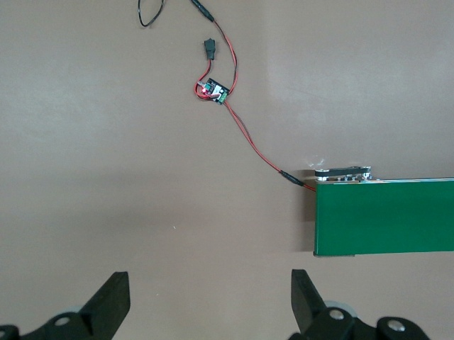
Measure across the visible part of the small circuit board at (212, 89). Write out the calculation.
Real span ≈ 5.2 cm
Opposite edges: (203, 84), (225, 97)
Span in the image = sqrt((225 - 203)^2 + (97 - 84)^2) = 26 px
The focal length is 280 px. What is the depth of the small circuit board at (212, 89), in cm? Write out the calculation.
Distance from the camera = focal length * real span / span in the image = 280 * 5.2 / 26 = 56.0 cm
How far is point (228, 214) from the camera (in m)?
0.614
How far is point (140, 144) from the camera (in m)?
0.587
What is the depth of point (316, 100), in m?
0.576
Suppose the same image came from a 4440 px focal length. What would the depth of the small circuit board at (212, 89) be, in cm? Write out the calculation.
Distance from the camera = focal length * real span / span in the image = 4440 * 5.2 / 26 = 888.0 cm
